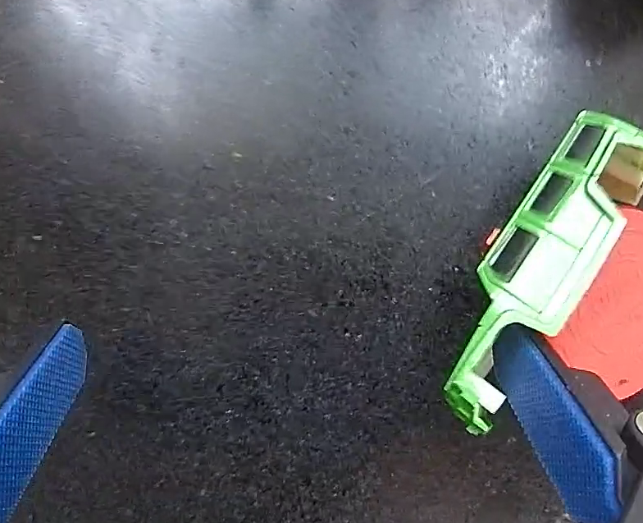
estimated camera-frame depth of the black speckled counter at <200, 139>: 14.3cm
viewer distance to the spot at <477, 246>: 14.3cm
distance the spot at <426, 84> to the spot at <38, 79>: 12.8cm
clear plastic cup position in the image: Not visible
